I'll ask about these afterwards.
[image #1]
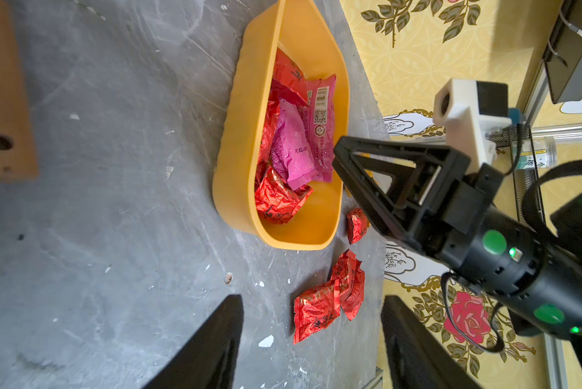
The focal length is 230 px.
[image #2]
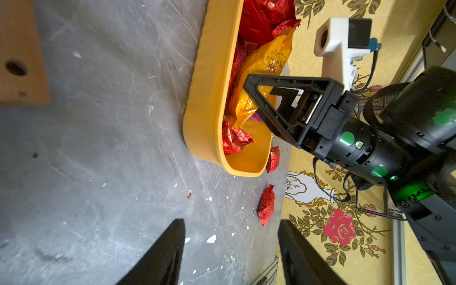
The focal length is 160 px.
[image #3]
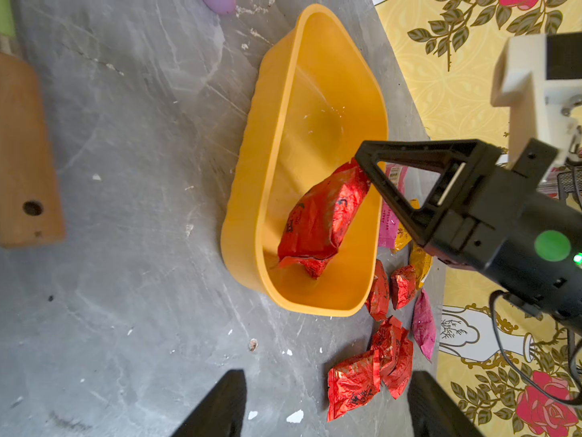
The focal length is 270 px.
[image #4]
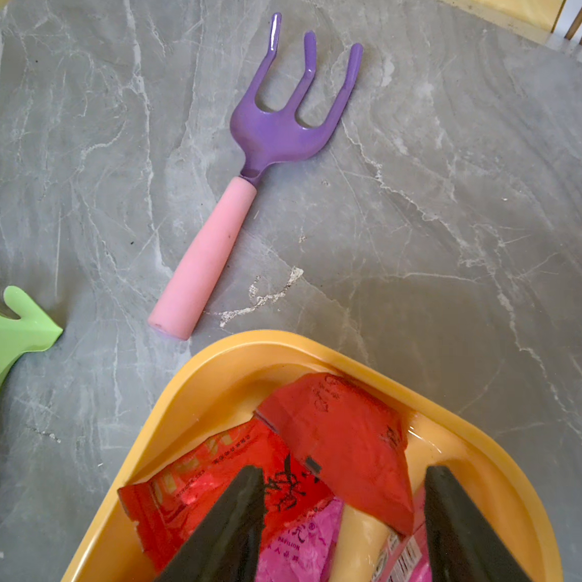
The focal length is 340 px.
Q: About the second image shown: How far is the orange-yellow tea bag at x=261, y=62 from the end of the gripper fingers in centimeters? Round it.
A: ~15cm
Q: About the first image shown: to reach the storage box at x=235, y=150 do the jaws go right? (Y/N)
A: N
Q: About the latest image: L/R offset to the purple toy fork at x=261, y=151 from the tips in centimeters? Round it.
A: left: 5cm
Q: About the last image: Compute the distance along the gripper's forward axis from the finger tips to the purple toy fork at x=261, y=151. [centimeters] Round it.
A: ~18cm
